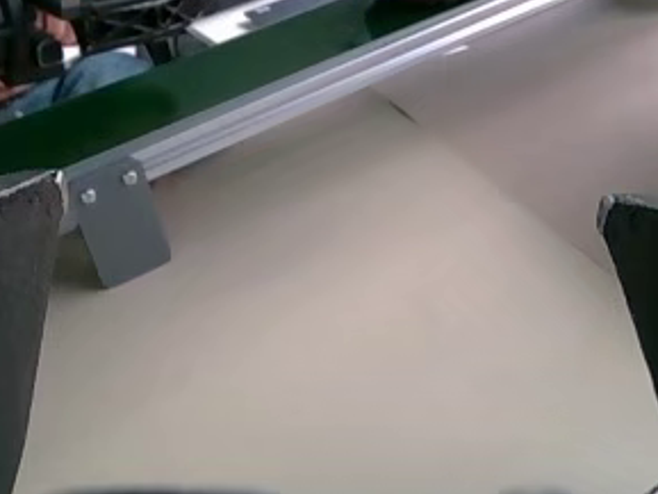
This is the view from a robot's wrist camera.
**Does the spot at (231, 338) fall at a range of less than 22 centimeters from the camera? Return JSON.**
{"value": false}

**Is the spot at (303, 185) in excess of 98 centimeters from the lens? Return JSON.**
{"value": false}

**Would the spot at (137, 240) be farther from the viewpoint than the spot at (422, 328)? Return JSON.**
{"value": true}

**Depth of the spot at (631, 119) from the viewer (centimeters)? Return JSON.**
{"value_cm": 48.8}

